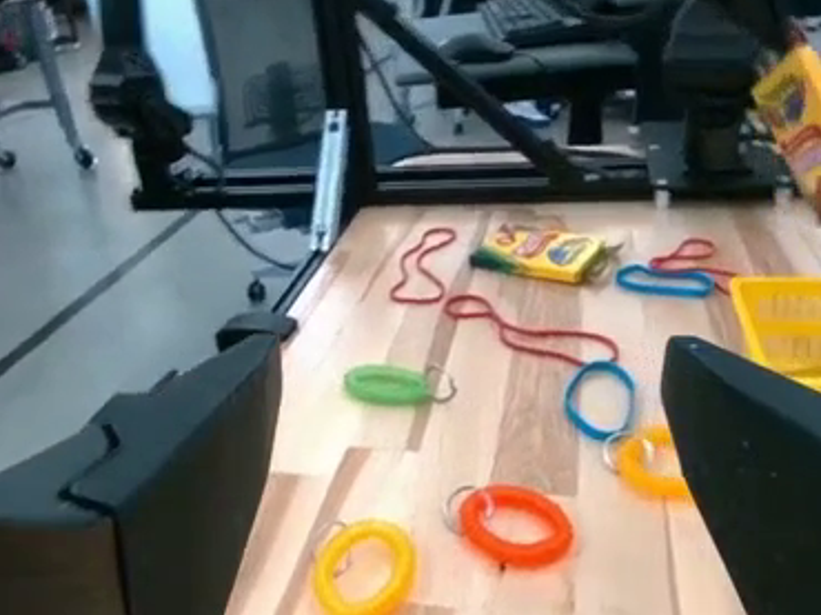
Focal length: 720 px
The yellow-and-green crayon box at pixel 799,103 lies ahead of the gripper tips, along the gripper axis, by 33 centimeters.
